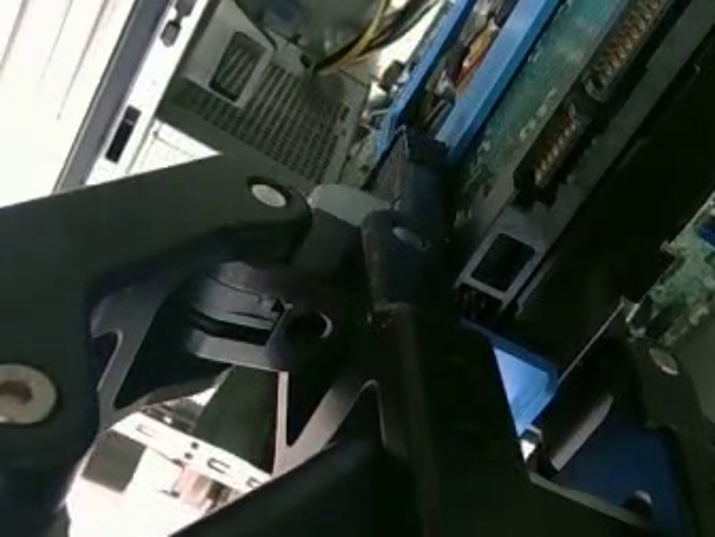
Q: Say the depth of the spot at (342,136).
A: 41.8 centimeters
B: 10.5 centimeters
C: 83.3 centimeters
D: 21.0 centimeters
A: A
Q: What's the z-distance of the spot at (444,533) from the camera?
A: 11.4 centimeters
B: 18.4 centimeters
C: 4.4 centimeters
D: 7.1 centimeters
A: D
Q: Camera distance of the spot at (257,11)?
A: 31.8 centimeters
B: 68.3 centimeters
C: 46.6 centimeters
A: C
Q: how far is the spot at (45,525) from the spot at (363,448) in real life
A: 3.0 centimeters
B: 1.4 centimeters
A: A
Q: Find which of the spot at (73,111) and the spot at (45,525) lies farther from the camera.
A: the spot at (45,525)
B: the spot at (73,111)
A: B
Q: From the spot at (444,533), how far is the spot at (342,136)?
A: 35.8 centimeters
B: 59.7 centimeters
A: A
